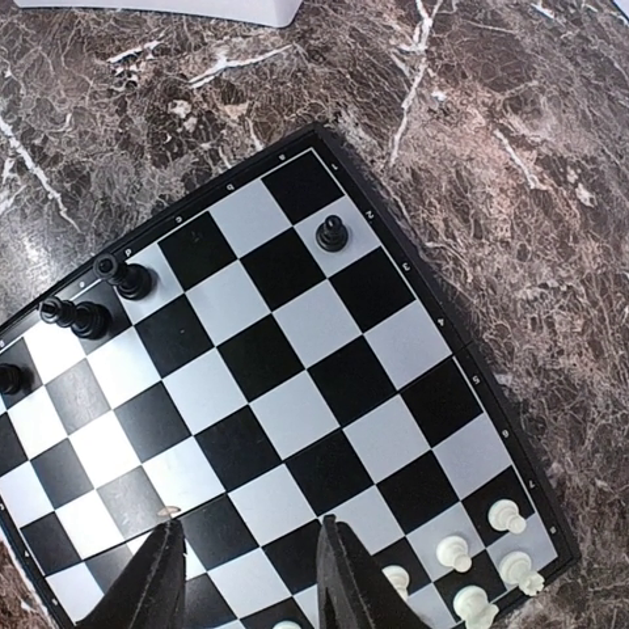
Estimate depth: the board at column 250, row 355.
It's about 0.213 m away.
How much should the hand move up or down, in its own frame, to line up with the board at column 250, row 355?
Go 0.022 m down.
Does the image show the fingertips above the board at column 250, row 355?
No.
